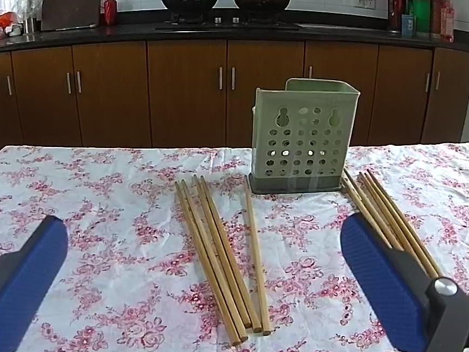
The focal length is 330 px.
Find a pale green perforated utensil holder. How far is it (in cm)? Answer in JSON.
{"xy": [304, 122], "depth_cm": 38.0}
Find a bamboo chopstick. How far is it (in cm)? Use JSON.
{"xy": [179, 192], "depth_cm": 41.1}
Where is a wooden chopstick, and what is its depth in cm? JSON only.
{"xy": [254, 229], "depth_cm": 33.7}
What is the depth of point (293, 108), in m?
0.371
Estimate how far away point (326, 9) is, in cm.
188.7
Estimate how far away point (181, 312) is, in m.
0.238
